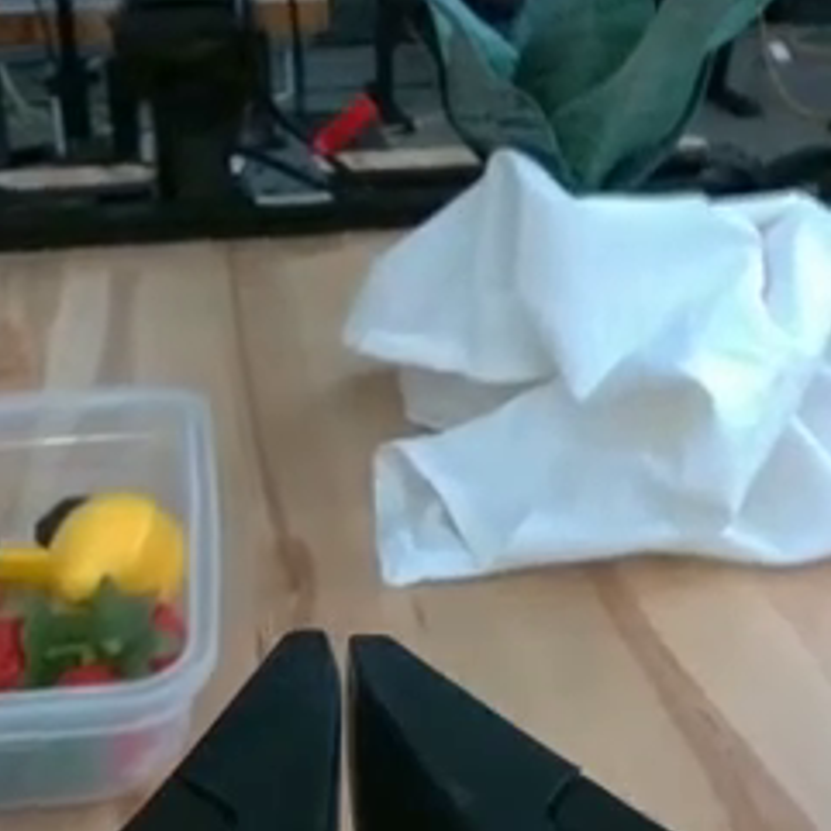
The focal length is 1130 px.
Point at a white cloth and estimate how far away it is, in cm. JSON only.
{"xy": [629, 339], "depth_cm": 39.7}
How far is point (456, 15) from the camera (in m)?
0.42
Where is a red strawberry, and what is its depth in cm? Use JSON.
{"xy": [1, 660], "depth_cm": 32.2}
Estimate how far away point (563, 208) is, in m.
0.39
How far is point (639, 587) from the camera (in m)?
0.39
